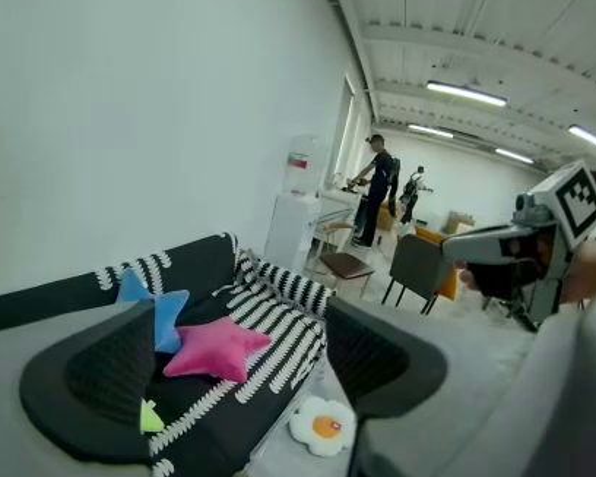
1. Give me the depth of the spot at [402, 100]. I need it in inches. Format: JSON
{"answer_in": 174.5}
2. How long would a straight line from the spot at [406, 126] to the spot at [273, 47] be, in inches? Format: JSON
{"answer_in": 210.4}
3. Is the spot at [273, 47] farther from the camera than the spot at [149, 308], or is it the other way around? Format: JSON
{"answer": "spot at [273, 47]"}
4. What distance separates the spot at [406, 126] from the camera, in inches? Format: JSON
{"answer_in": 201.6}
